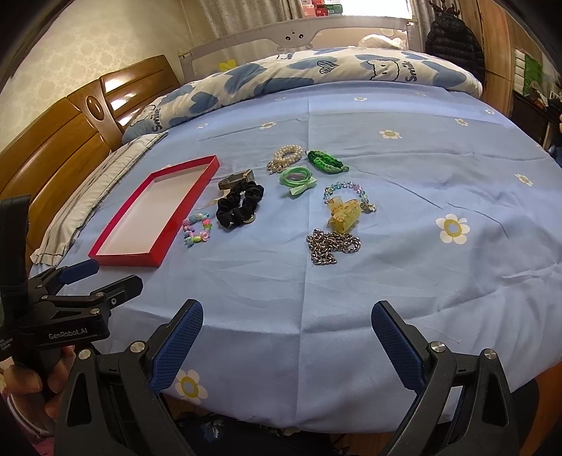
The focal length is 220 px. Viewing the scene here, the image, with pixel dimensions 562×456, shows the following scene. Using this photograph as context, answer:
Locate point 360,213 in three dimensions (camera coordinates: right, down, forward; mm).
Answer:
(94, -34, 259)

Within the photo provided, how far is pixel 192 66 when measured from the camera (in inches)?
50.03

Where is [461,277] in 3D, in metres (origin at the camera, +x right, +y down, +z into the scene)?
(0.175, 0.037, 0.160)

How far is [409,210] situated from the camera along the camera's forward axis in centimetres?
24.1

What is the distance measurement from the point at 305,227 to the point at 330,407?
19.8 cm

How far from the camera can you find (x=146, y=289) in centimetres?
24.1

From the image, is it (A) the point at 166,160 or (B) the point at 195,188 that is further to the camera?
(A) the point at 166,160

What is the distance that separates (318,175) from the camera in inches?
13.33

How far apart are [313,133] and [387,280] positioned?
1.269 ft

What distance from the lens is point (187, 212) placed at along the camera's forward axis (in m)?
0.338

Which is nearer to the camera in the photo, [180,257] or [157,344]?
[157,344]

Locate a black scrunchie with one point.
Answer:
(239, 205)

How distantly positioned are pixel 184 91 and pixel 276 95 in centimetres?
52.9

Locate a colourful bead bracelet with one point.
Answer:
(197, 231)

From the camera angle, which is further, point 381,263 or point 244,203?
point 244,203

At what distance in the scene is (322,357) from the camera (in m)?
0.157

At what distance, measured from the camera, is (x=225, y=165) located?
44.1cm

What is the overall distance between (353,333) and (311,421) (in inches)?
3.42

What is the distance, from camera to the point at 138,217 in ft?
1.261

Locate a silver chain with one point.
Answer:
(332,245)

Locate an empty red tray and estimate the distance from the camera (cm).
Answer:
(121,218), 38.2 cm
